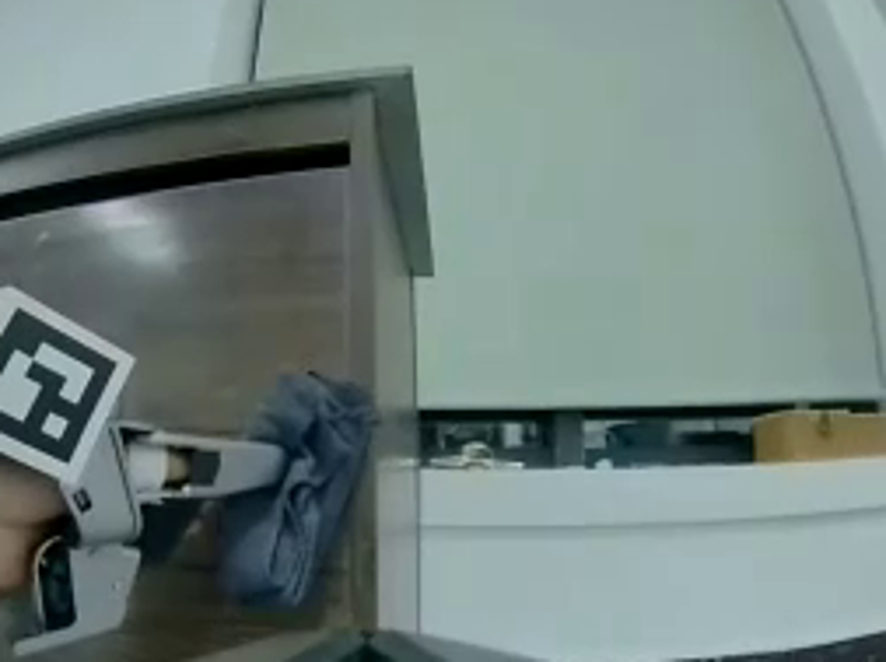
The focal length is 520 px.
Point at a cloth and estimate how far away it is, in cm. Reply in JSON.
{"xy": [278, 534], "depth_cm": 29.8}
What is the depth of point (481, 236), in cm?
112.5
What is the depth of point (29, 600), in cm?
21.4
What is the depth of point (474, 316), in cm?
109.9
